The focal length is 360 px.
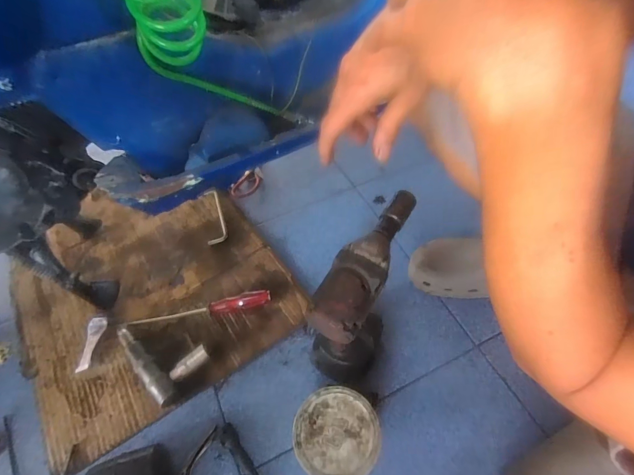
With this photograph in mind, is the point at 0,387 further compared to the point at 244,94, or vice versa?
the point at 0,387

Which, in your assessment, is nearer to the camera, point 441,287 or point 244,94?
point 244,94

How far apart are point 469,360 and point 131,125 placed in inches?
22.73

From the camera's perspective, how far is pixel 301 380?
559 mm

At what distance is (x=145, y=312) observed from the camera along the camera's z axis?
2.081 feet

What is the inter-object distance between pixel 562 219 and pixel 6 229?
0.56m

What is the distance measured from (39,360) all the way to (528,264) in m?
0.72

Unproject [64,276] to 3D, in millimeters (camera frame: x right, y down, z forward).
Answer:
(-391, 61, 555)

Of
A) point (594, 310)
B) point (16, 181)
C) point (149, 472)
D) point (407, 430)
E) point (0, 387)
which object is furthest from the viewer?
point (0, 387)

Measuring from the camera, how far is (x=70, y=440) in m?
0.52

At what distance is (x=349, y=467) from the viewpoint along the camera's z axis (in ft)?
1.33

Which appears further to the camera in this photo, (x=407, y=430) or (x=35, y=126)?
(x=407, y=430)

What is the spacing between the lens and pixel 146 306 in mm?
641

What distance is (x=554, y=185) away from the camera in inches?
6.29

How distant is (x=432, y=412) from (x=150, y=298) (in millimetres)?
511

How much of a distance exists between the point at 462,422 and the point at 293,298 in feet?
1.05

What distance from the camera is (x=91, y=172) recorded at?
0.48 m

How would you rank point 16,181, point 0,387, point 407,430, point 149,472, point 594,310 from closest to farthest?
point 594,310, point 16,181, point 149,472, point 407,430, point 0,387

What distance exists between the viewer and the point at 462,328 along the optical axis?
0.60 meters

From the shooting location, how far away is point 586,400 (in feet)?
0.73

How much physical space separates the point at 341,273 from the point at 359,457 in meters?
0.22

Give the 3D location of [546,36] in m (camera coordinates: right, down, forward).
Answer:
(0.084, -0.074, 0.131)

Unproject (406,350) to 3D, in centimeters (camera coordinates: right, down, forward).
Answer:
(14.5, 18.2, 57.5)
